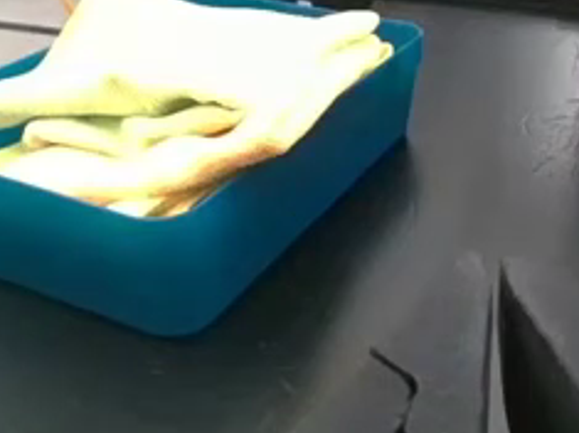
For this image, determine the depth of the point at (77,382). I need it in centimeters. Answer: 34.9 cm
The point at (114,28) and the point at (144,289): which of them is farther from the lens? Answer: the point at (114,28)
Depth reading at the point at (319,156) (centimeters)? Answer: 40.6 cm
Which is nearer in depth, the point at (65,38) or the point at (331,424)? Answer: the point at (331,424)
